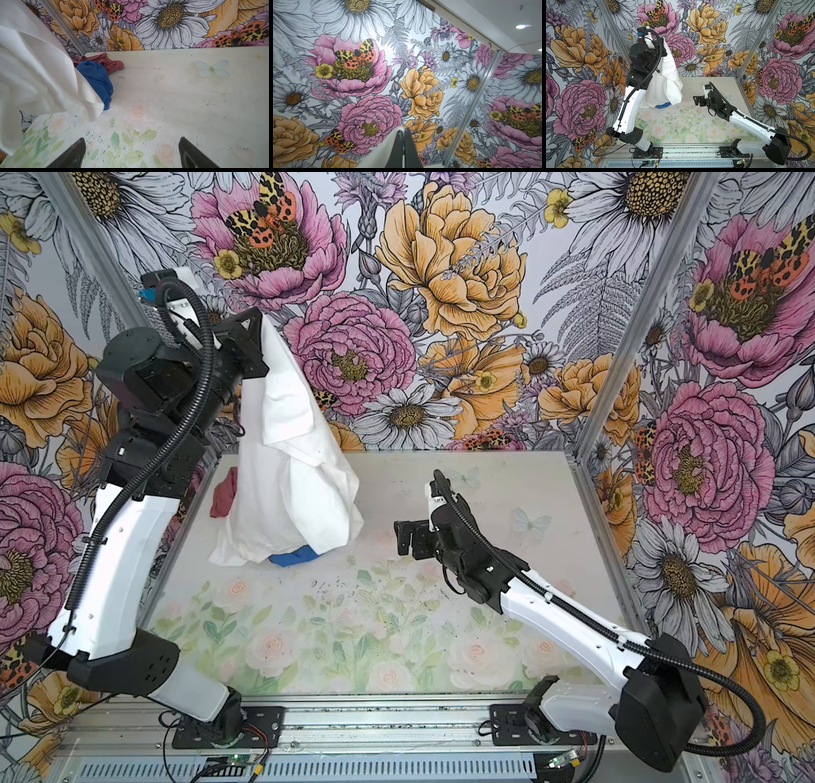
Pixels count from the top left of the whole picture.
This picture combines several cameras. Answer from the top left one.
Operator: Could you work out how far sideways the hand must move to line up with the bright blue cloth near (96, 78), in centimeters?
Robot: 16 left
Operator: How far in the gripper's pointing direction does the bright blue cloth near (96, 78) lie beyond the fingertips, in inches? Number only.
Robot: 14
